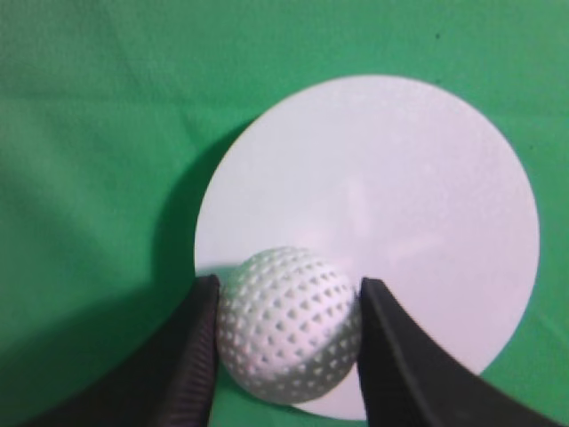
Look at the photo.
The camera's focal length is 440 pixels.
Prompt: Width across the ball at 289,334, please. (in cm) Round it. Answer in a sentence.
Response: The real-world width of the ball at 289,334 is close to 3 centimeters.

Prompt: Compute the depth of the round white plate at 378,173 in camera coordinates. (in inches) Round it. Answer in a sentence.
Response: In camera coordinates, the round white plate at 378,173 has a depth of 6 inches.

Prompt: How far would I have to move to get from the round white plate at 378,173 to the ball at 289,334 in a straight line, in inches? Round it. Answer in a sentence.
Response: The round white plate at 378,173 and the ball at 289,334 sit about 3 inches from each other.

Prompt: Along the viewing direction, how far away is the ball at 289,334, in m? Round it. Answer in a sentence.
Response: Relative to the camera, the ball at 289,334 sits at a depth of 0.09 meters.

